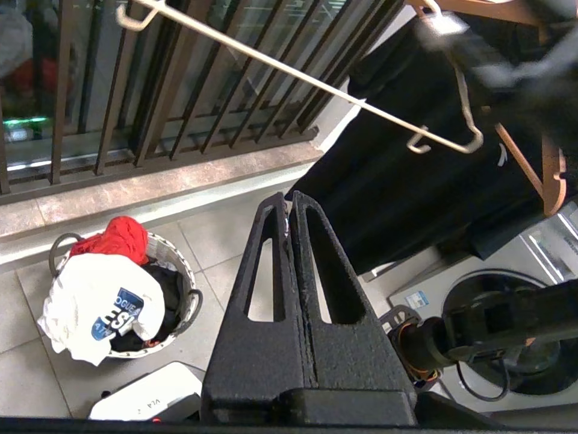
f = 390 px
Q: Tell which is farther away: the spot at [256, 114] or the red cloth located at [117, 237].
Options: the spot at [256, 114] | the red cloth located at [117, 237]
A: the spot at [256, 114]
Q: Tell which is farther away: the spot at [29, 231] or the white garment located at [99, 302].
Options: the white garment located at [99, 302] | the spot at [29, 231]
A: the spot at [29, 231]
Q: Tell which is farther away: the laundry basket located at [183, 274] or the black garment located at [409, 181].
Options: the laundry basket | the black garment
A: the laundry basket
Q: Tell which is farther away: the spot at [112, 241] or the spot at [560, 276].
Options: the spot at [560, 276] | the spot at [112, 241]
A: the spot at [560, 276]
Q: Tell which is farther away: the spot at [247, 200] or the spot at [258, 130].
Options: the spot at [247, 200] | the spot at [258, 130]
A: the spot at [247, 200]
Q: Find the distance between the spot at [474, 161] and the camera.
Options: 1.653 m | 0.446 m | 3.181 m | 0.859 m
A: 0.859 m
Q: how far between the white garment located at [99, 302] and the red cloth located at [117, 237]
Options: 0.062 m | 0.095 m | 0.145 m | 0.221 m
A: 0.221 m
